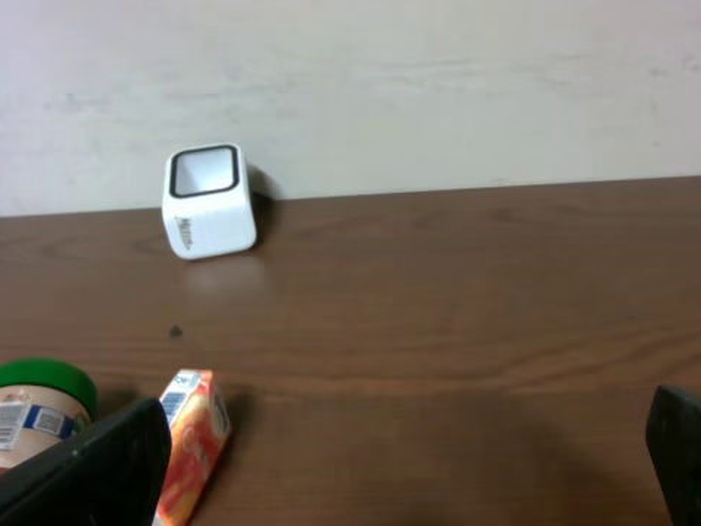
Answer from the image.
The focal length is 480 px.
Operator: Is the jar positioned to the left or right of the gripper in this frame?
Robot: left
Operator: How far in front of the tool tip does the jar sit along the gripper's pointing direction, ignoring sideways offset? Report lengths in mm. A rough figure will do. Number only.
Robot: 121
